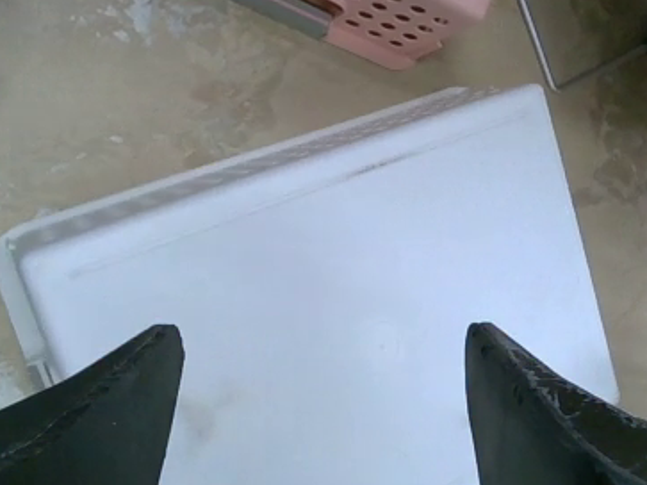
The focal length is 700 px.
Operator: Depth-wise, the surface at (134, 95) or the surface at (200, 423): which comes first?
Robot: surface at (200, 423)
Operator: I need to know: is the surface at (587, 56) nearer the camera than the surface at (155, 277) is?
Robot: no
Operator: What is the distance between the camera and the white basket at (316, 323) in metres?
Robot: 0.315
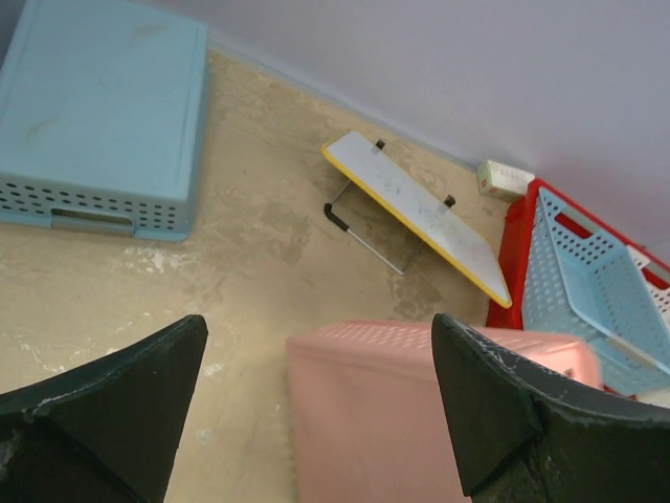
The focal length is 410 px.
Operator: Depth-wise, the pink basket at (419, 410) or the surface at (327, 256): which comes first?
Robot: pink basket at (419, 410)
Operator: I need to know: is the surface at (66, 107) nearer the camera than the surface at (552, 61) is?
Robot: yes
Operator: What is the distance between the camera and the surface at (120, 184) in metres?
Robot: 0.412
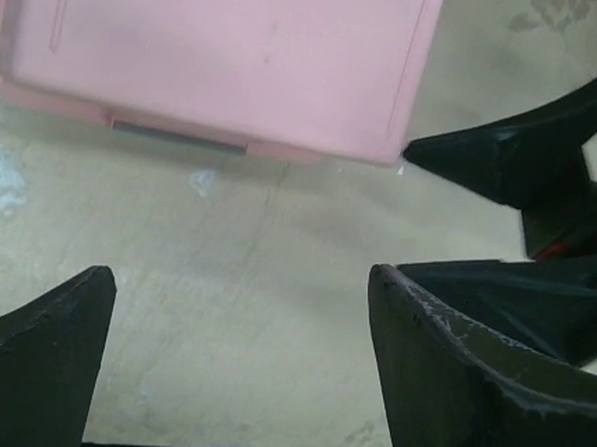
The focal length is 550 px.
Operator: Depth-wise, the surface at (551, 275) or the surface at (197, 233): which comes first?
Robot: surface at (551, 275)
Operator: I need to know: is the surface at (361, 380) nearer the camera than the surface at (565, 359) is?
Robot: no
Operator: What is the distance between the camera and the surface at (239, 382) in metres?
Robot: 0.386
